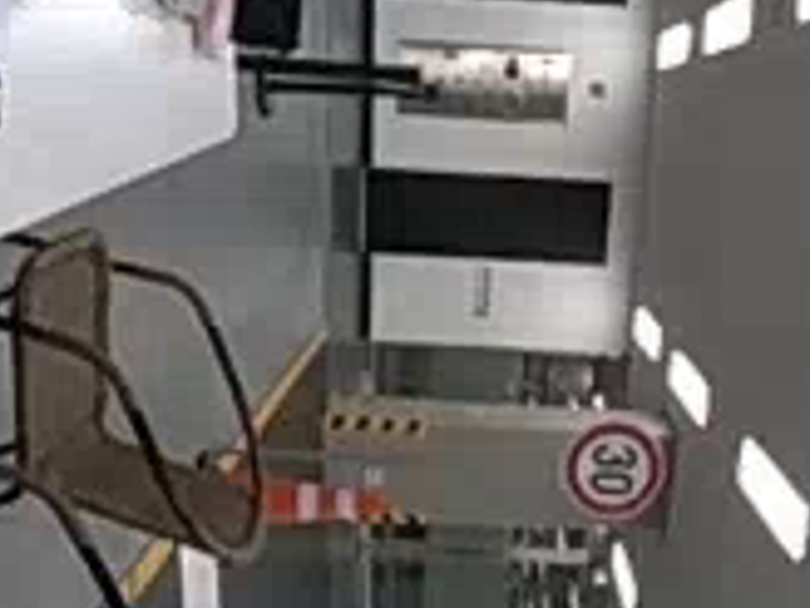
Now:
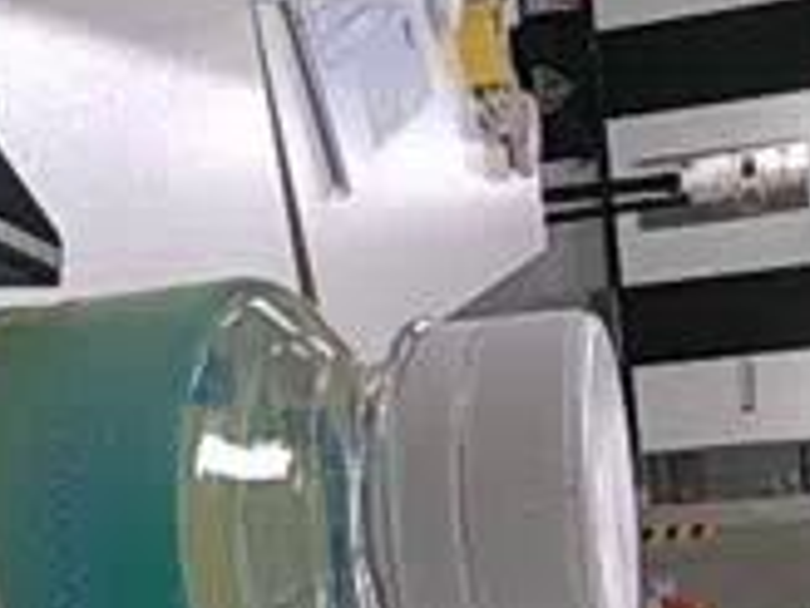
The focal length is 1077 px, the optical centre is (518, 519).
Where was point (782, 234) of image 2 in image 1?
[536, 144]
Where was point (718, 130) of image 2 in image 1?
[487, 25]
